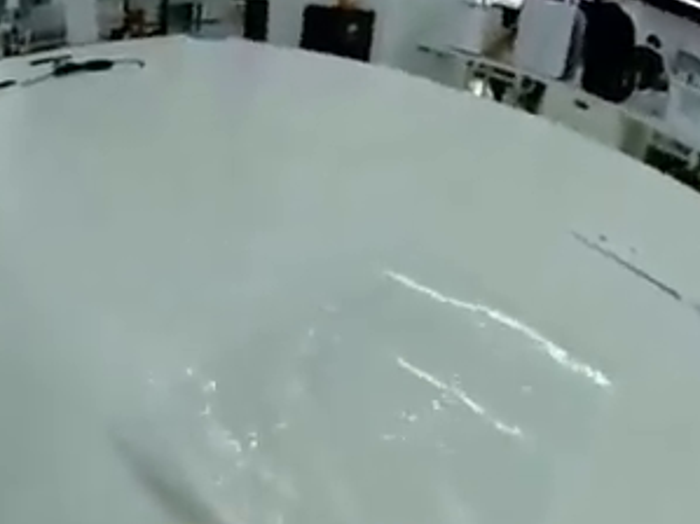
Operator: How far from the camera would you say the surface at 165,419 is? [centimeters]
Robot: 20
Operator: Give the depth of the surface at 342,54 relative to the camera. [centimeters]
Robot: 249
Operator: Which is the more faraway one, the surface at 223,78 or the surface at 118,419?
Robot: surface at 223,78
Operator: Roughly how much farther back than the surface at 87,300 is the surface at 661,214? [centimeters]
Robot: 35
